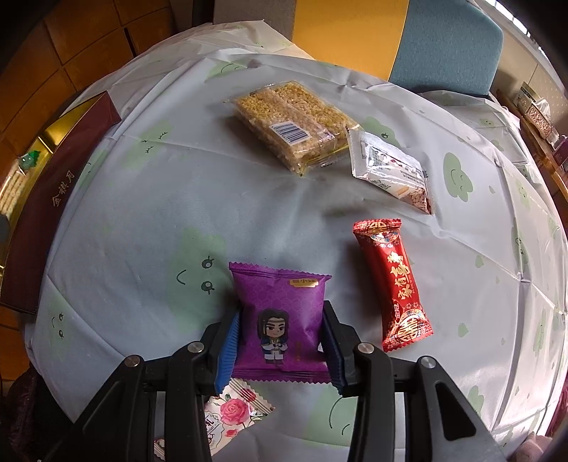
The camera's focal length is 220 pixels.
**Question:** Estimate the camera's range to the puffed-grain bar pack at (291, 121).
**Answer:** about 5.9 inches

**Question:** camera to the red wrapped bar at (394, 284) distance pls
**Answer:** about 4.4 inches

**Question:** Say the depth of the surface at (161, 215).
**Answer:** about 5.6 inches

**Question:** The surface at (253, 221) or the purple snack packet at (284, 284), farther from camera?
**Answer:** the surface at (253, 221)

**Question:** Depth to the white sachet at (391, 167), please.
**Answer:** about 5.4 inches

**Question:** If you stretched a string from the purple snack packet at (284, 284) straight to the white sachet at (391, 167), how long would it be?
**Answer:** about 4.6 inches

**Question:** Say the depth of the rose-printed packet at (234, 412).
**Answer:** about 3.5 inches

**Question:** Estimate the distance between the camera and the surface at (447, 290).
**Answer:** about 4.9 inches

